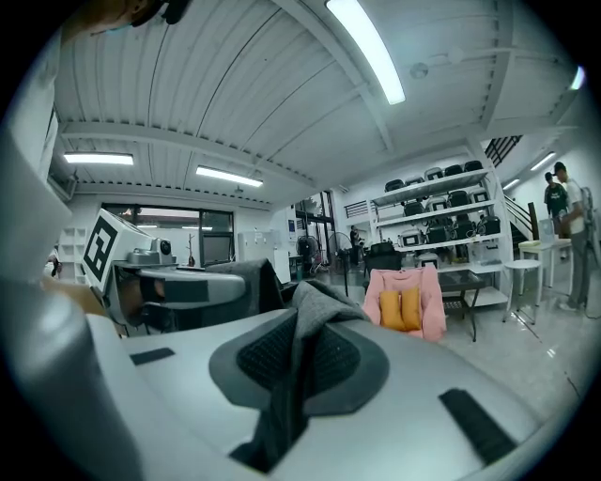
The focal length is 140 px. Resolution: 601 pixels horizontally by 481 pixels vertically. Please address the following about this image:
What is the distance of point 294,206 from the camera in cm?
590.6

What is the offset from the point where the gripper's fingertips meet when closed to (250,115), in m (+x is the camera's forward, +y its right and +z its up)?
(1.334, -0.667, 1.698)

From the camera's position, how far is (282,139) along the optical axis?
6.574 ft

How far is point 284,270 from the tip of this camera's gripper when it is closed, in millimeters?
4424

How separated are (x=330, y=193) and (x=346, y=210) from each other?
1.39 metres

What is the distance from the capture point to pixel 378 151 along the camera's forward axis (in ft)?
7.82

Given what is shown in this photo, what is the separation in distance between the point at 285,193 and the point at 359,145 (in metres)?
2.49

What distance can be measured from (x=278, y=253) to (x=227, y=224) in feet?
6.06

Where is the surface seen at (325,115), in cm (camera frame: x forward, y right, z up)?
(157.4, 32.5, 173.7)

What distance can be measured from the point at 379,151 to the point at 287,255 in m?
3.78

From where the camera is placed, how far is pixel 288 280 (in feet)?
14.63

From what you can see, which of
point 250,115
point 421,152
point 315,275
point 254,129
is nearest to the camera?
point 250,115

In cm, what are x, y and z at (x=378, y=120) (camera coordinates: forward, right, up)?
(146.7, 106.1, 165.3)

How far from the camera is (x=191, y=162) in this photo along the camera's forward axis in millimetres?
2052

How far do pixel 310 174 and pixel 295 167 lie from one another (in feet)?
1.56

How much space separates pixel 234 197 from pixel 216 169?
2.12 m

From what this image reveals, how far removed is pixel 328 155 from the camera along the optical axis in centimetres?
253.2

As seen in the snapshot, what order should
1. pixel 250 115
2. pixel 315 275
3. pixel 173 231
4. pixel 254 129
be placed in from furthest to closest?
1. pixel 315 275
2. pixel 173 231
3. pixel 254 129
4. pixel 250 115

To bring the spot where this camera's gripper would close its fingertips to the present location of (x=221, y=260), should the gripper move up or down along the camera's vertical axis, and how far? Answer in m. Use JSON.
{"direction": "down", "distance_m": 0.544}

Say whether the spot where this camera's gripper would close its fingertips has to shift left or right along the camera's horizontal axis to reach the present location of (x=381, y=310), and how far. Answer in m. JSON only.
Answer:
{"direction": "right", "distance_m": 0.721}

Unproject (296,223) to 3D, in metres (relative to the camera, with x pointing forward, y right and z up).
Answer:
(5.803, -0.228, 0.725)

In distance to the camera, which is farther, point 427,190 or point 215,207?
point 215,207

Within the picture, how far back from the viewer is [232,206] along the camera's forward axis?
4081mm

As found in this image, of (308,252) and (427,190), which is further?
(308,252)

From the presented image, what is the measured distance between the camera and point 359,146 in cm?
224.8

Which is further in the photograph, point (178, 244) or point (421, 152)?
point (178, 244)

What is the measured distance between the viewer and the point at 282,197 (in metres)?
4.43
